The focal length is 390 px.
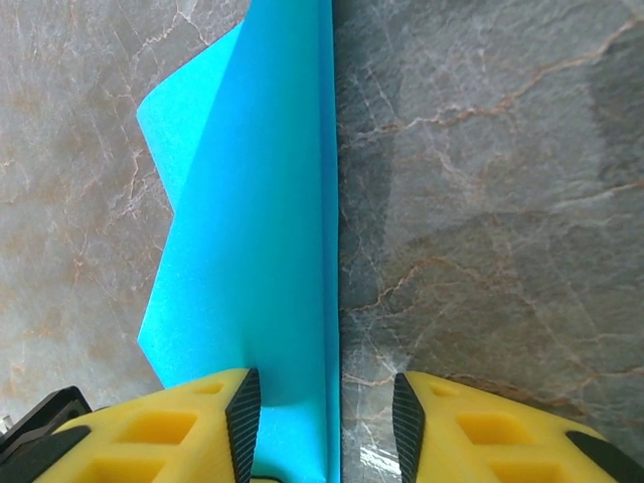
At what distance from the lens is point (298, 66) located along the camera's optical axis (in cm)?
8.0

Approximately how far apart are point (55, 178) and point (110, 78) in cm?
9.1

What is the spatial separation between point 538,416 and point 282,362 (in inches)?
2.19

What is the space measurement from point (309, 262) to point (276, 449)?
0.184ft

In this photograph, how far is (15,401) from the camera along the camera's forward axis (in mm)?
479

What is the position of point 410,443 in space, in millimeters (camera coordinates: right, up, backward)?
(17, -41, -78)

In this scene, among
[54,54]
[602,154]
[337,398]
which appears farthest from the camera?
[54,54]

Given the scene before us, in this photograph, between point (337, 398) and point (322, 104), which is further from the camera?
point (337, 398)

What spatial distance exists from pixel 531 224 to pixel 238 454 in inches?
2.73

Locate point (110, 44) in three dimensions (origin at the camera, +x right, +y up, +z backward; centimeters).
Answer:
(-7.6, 6.8, -13.8)

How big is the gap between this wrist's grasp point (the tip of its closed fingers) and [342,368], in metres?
0.01

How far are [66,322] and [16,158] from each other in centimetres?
10.7

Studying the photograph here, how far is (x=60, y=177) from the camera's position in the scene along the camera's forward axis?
0.651ft

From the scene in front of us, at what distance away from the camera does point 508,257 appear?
0.231 feet

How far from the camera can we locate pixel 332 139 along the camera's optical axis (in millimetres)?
85

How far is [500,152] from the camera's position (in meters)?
0.07

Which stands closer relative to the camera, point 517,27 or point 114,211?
point 517,27

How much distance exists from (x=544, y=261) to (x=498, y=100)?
0.093 feet

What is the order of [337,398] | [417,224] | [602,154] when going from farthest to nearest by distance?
[337,398]
[417,224]
[602,154]

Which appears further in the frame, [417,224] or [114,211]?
[114,211]

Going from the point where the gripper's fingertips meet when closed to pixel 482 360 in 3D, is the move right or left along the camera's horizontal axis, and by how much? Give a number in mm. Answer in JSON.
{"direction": "right", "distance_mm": 31}

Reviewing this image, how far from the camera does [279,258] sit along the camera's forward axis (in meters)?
0.09

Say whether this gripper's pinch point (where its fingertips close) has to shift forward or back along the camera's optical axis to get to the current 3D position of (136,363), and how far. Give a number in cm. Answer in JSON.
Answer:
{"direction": "forward", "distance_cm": 10.2}

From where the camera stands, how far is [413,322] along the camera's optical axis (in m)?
0.09

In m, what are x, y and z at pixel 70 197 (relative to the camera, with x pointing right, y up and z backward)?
(-0.129, 0.021, -0.197)

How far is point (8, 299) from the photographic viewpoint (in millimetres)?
357

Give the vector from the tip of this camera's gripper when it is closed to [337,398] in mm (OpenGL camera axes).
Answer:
(3, -8, -12)
